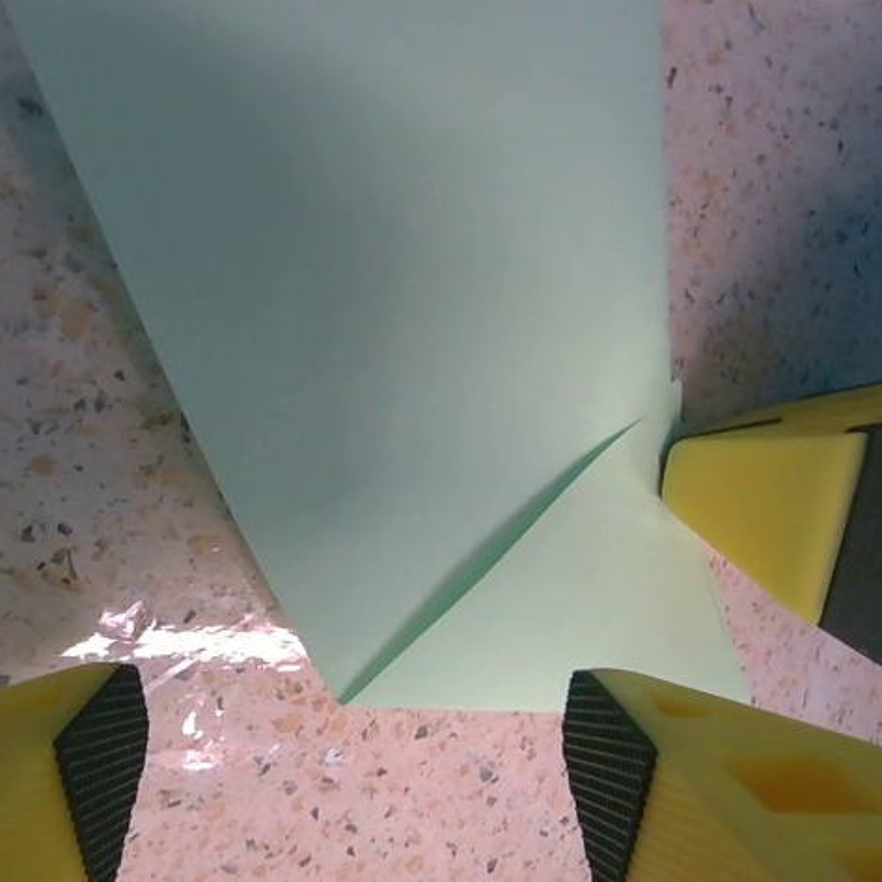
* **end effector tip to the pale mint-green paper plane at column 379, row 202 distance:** 7.3 centimeters
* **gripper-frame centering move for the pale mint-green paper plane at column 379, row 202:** 0.3 centimeters right, then 5.3 centimeters up
